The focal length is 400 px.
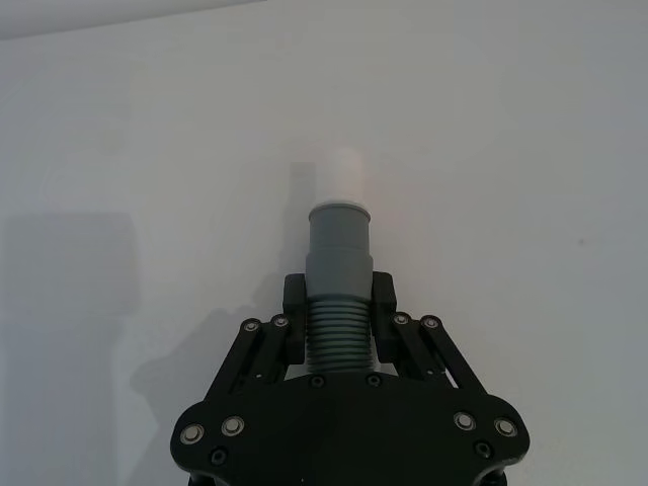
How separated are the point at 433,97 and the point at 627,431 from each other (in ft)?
0.587

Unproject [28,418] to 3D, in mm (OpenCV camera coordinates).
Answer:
(-131, 78, 176)

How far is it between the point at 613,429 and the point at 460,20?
0.218 m

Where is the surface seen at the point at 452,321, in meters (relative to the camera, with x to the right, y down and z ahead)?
(0.059, 0.035, 0.182)

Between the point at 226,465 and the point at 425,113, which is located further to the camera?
the point at 425,113

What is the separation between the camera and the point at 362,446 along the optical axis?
91mm

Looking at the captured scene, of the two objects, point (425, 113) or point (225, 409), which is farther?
point (425, 113)

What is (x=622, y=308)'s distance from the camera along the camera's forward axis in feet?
0.583

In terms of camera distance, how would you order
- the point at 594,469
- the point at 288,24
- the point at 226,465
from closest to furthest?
the point at 226,465 < the point at 594,469 < the point at 288,24

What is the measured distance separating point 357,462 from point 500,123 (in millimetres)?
188

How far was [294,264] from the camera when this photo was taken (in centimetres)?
19.9

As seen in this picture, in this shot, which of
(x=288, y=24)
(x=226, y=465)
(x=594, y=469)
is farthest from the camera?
(x=288, y=24)

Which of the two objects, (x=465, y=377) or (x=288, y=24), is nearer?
(x=465, y=377)

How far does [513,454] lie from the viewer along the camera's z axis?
91 millimetres

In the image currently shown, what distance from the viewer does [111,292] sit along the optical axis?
0.196 meters

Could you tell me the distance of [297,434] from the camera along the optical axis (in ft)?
0.307

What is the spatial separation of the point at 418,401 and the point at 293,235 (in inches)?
4.61

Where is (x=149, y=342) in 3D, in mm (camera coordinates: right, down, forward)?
(-81, 46, 185)

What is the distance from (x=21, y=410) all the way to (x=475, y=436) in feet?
0.632

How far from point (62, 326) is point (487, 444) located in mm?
192

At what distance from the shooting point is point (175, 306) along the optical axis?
19.3cm

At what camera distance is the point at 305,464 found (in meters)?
0.087

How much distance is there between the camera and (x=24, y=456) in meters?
0.170
